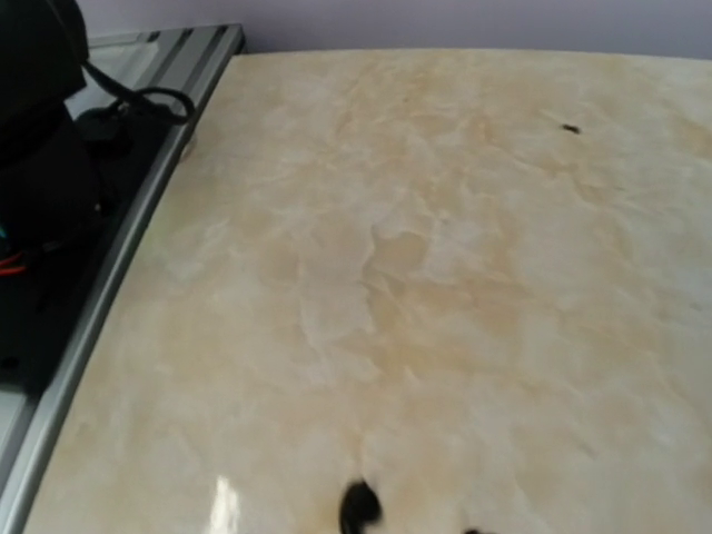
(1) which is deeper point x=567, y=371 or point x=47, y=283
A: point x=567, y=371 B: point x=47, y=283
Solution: B
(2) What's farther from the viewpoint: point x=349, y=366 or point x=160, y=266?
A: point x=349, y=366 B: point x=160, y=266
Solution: B
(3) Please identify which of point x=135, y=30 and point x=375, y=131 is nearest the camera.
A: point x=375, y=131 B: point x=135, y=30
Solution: A
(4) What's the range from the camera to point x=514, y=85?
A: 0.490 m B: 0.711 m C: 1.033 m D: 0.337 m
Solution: D
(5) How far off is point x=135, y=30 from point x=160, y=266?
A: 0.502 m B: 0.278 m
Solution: B
